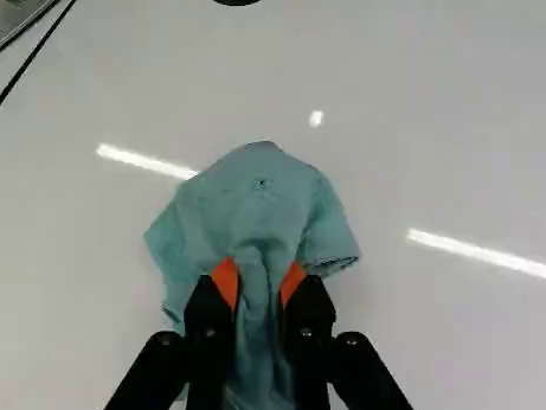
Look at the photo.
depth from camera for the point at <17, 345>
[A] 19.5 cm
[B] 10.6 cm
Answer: [A]
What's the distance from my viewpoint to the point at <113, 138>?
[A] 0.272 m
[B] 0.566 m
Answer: [A]
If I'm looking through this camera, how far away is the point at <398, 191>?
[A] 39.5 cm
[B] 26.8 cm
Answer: [B]
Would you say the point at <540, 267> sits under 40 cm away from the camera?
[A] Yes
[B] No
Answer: [A]
